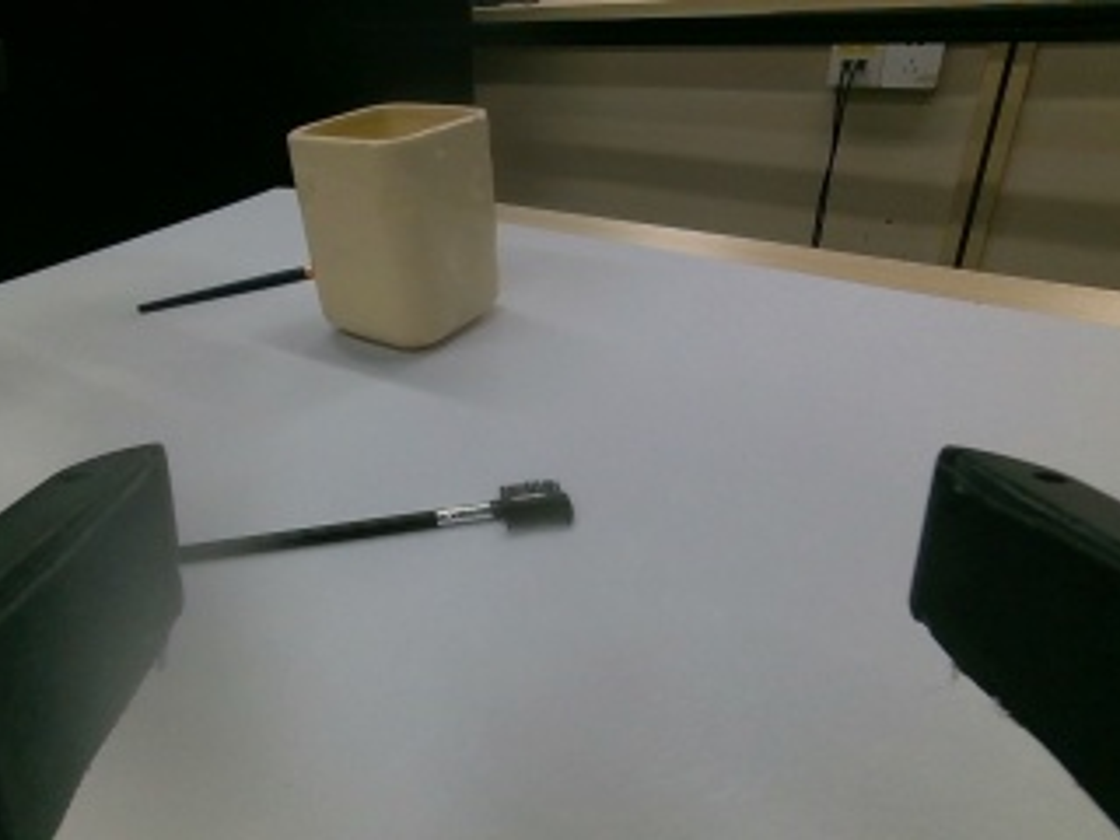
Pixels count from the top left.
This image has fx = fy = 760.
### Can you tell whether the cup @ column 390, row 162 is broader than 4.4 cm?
Yes.

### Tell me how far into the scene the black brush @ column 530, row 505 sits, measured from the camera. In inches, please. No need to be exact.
11 in, roughly.

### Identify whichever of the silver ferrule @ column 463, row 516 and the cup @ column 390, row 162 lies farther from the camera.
The cup lies farther out.

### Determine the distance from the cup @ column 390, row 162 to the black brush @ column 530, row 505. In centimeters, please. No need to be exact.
roughly 17 cm

